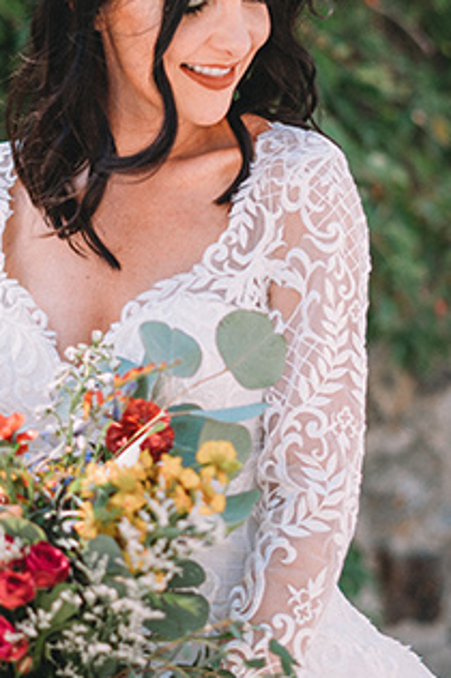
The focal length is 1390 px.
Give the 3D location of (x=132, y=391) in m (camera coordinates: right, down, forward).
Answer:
(-0.11, 0.06, 1.66)

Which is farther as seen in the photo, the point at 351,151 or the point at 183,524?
the point at 351,151

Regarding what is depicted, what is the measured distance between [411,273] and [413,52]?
78 cm

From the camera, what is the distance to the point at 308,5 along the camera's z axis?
6.98 feet

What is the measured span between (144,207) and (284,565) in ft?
1.83

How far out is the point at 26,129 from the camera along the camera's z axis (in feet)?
6.99

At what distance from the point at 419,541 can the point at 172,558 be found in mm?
2592

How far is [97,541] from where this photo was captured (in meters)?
1.40

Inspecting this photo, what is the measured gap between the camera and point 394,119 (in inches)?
142

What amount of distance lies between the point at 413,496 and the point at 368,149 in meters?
1.02

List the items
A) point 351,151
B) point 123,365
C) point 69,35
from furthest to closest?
point 351,151, point 69,35, point 123,365

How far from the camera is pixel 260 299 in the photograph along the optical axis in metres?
1.85

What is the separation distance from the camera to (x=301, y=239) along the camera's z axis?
1.83m

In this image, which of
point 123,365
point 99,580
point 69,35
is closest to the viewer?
point 99,580

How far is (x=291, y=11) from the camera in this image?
82.1 inches

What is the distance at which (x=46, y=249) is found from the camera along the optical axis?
2.01m

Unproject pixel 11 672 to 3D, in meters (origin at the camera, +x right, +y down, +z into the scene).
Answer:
(-0.22, 0.35, 1.47)

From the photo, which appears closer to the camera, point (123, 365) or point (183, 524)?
point (183, 524)

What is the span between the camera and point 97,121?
2052mm

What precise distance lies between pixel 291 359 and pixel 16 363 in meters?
0.39

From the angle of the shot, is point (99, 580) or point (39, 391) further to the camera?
point (39, 391)

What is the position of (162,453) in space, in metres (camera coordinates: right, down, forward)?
(-0.07, 0.12, 1.49)

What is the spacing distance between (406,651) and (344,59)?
191 cm
